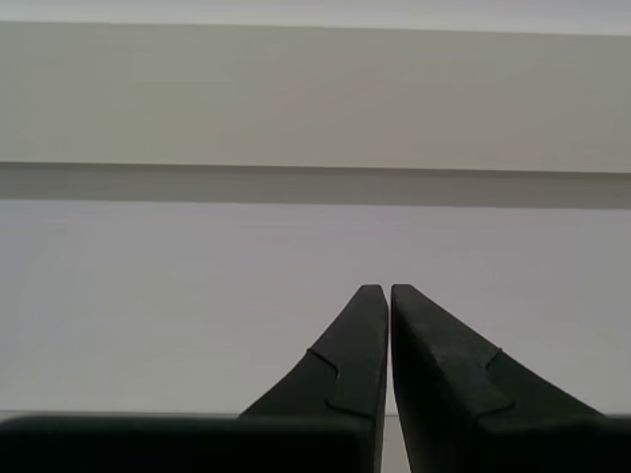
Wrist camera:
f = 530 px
**Is pixel (180, 22) more remote from the camera than pixel (106, 182)?**
No

**Distance, pixel (149, 46) to pixel (106, 182) in mm? Just the number.**
133

**Assess if pixel (363, 73) is at a larger distance from the camera than pixel (292, 358).**
No

